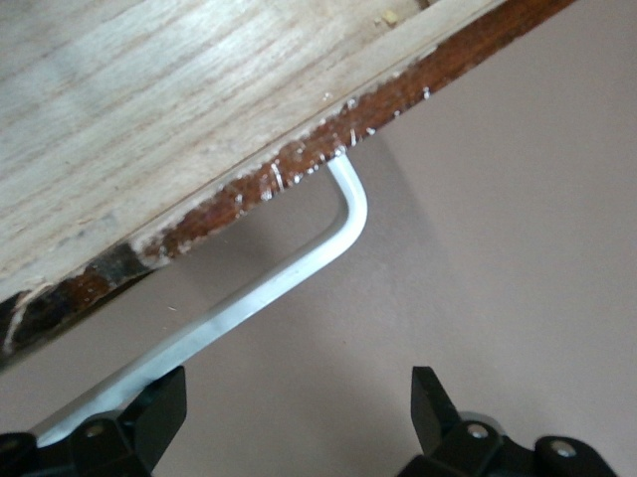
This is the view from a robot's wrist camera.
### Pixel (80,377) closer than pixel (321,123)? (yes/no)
No.

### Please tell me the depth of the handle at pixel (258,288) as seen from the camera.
I'd estimate 0.14 m.

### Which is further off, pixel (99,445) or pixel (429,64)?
Pixel (429,64), I'd say.

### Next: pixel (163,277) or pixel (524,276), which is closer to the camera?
Pixel (163,277) is the nearer one.

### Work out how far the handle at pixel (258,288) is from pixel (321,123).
Just about 0.06 m.

